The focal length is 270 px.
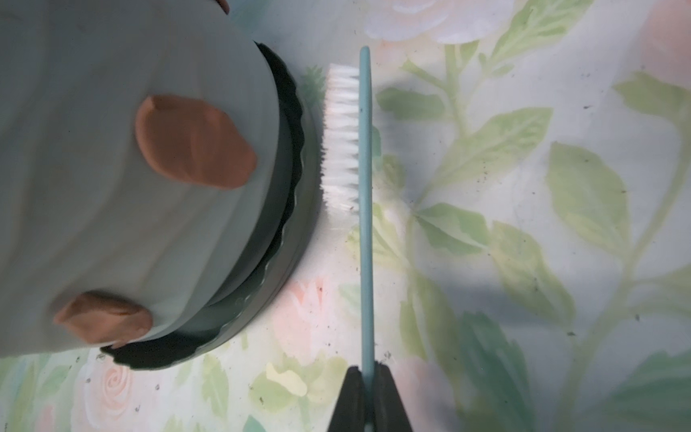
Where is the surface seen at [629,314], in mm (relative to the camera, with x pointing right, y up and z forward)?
(108, -35, 96)

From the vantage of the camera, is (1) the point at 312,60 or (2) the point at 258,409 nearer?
(2) the point at 258,409

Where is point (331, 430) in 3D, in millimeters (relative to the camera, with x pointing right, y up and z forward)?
(-3, -49, 66)

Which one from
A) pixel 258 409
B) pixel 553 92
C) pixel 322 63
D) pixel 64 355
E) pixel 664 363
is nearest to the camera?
pixel 664 363

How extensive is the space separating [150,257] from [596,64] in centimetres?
21.1

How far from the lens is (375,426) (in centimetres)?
7.4

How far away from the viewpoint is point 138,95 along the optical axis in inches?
3.76

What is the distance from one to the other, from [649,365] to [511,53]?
0.142m

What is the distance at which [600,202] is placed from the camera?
108 mm

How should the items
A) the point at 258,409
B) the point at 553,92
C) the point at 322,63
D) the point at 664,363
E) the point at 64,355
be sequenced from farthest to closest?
the point at 64,355
the point at 322,63
the point at 258,409
the point at 553,92
the point at 664,363

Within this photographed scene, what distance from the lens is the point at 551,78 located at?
12.9cm

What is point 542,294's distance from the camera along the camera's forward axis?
0.359 ft

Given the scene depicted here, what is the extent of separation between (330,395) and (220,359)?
8.2 centimetres

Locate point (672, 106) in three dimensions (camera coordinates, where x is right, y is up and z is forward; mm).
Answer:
(135, 42, 105)

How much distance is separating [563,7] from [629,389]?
16.5 centimetres

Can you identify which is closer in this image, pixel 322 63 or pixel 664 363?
pixel 664 363

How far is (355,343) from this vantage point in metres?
0.139

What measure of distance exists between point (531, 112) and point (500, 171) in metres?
0.031

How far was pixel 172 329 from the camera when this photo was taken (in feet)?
0.421

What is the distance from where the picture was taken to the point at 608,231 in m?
0.105

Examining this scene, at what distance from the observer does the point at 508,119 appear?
0.438 ft

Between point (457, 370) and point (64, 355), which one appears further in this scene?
point (64, 355)

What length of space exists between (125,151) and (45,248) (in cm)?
3.5
